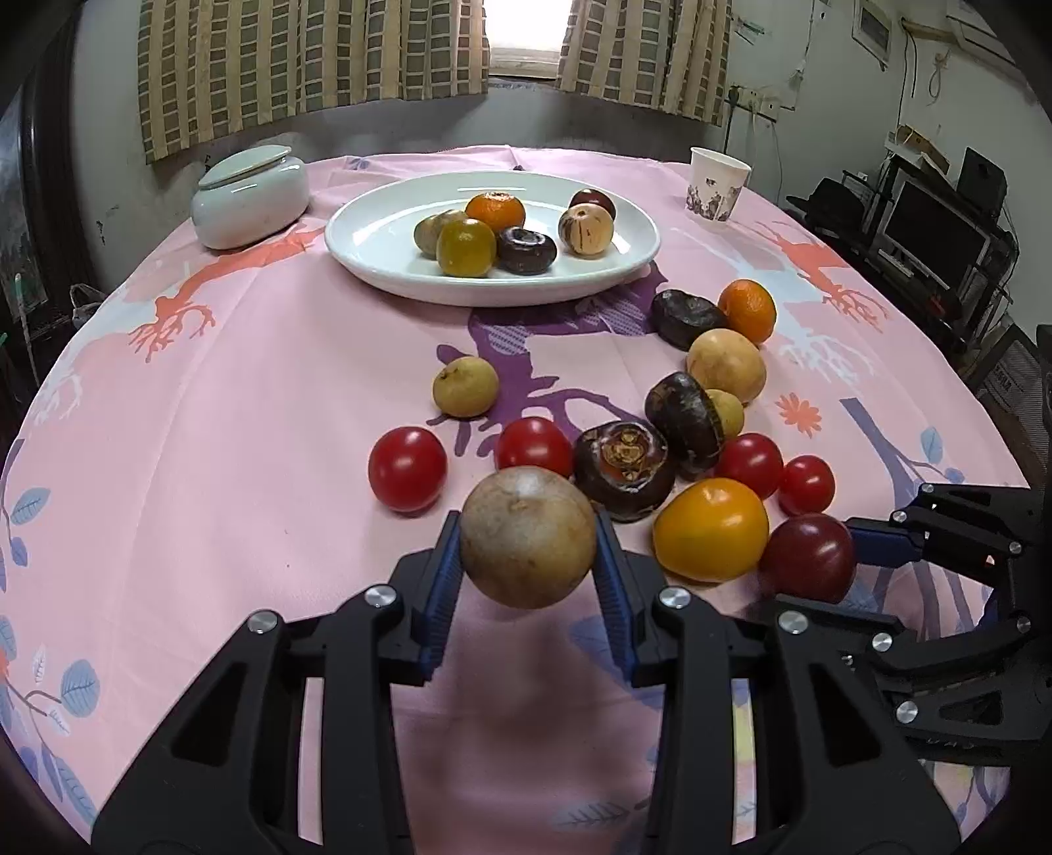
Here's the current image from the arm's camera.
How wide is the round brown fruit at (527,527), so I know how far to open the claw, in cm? Roughly 4 cm.
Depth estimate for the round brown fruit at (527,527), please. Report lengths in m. It's roughly 0.10 m from the lens.
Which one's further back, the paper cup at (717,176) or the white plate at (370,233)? The paper cup, I'd say.
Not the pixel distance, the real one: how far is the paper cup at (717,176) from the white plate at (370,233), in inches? Looks like 14 in.
